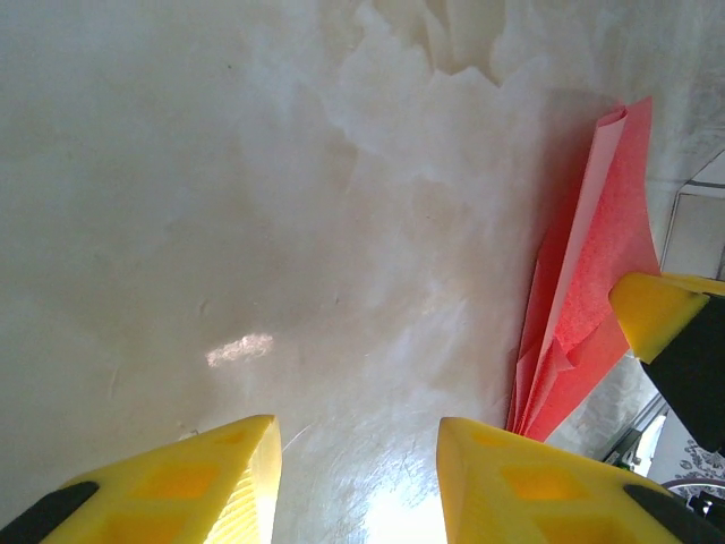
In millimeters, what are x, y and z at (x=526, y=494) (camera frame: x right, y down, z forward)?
(28, 36, 73)

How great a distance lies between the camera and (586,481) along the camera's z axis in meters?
0.07

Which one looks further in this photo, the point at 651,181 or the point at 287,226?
the point at 651,181

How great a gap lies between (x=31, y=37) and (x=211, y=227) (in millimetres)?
39

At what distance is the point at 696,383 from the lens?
6.33 inches

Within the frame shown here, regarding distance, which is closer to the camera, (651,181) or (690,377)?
(690,377)

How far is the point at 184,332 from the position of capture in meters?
0.09

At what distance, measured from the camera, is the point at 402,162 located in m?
0.12

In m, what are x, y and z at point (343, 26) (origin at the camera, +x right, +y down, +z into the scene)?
(-0.002, -0.054, 0.096)

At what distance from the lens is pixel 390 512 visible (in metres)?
0.17

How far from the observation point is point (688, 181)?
35.8 centimetres

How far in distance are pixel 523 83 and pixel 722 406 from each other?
0.13 metres

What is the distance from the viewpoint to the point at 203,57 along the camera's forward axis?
0.08 meters

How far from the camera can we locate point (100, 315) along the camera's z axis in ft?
0.26

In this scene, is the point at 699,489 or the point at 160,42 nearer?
the point at 160,42

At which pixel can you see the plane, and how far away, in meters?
[589, 285], 0.205 meters

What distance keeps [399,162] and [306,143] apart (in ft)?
0.10
